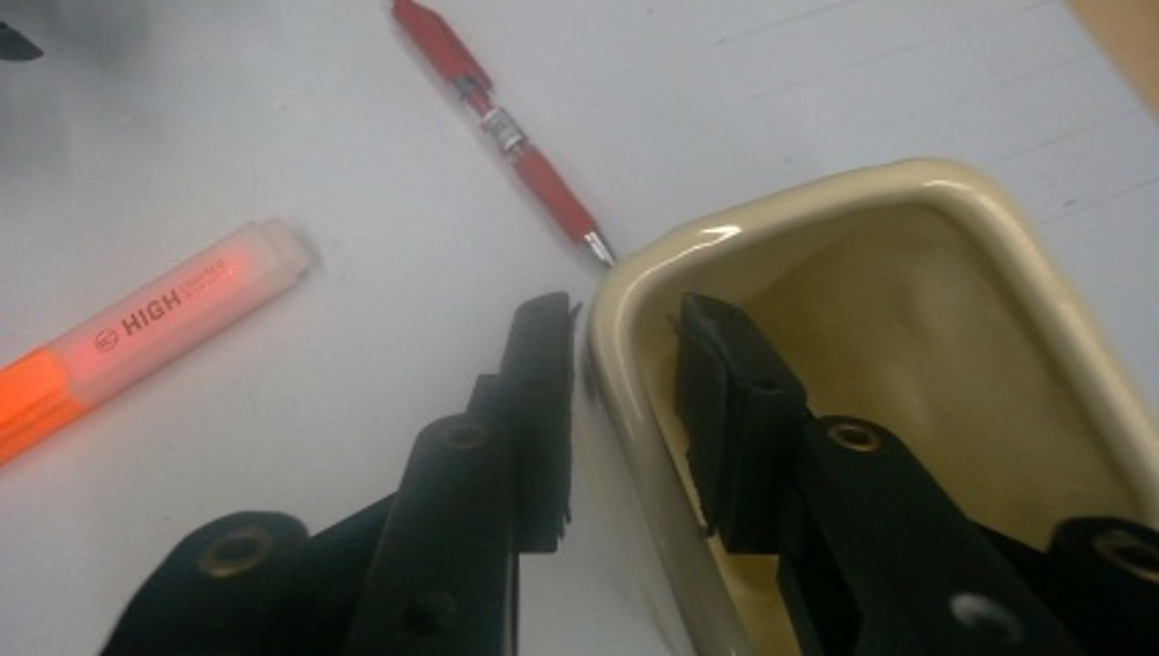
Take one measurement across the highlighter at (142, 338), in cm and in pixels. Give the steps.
Actual span ≈ 2.4 cm
Edges: (119, 301), (158, 363)
Span in pixels = √((158 - 119)² + (363 - 301)²) = 73 px
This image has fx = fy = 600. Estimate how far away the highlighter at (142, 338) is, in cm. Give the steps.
Distance from the camera = focal length · actual span / span in pixels = 600 · 2.4 / 73 = 19.7 cm
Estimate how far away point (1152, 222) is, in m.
0.228
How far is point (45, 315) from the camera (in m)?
0.202
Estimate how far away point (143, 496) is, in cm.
18.7
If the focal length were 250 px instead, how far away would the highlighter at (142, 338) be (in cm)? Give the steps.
Distance from the camera = focal length · actual span / span in pixels = 250 · 2.4 / 73 = 8.2 cm
